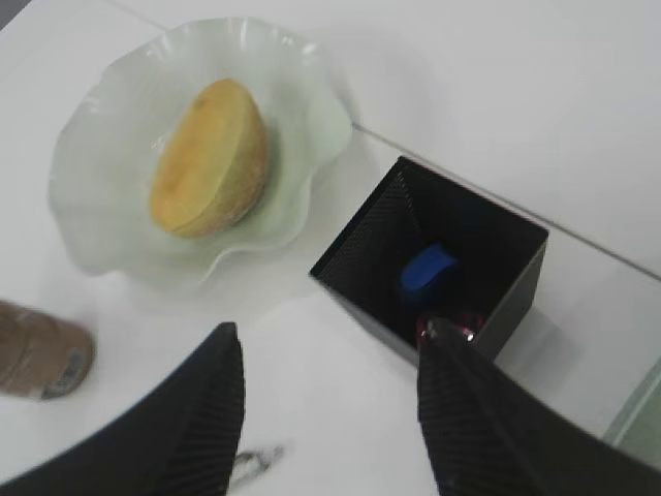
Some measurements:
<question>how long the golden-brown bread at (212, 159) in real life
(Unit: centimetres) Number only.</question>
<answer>10.9</answer>
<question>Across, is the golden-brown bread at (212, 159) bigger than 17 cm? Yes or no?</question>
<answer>no</answer>
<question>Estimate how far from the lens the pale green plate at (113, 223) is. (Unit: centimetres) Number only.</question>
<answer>36.9</answer>
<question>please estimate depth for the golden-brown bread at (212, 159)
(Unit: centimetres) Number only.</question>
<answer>32.5</answer>
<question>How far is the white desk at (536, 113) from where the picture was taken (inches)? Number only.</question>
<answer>13.6</answer>
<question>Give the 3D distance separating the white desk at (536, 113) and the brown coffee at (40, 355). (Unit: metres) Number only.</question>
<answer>0.354</answer>
